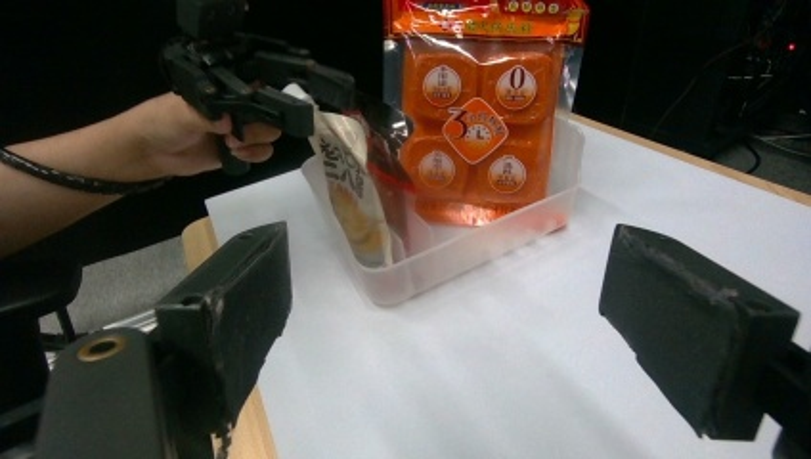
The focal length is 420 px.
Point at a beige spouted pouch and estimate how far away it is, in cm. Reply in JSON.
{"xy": [339, 144], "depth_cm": 29.7}
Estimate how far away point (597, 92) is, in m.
1.498
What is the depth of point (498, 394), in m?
0.277
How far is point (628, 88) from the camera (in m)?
1.435
